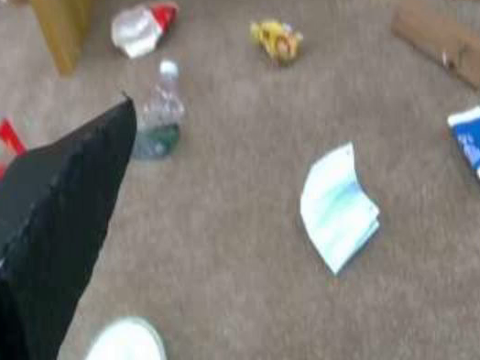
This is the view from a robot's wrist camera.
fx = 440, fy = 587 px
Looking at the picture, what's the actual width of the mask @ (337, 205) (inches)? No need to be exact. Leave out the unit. 4
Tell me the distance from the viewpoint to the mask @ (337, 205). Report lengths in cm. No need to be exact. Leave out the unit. 59
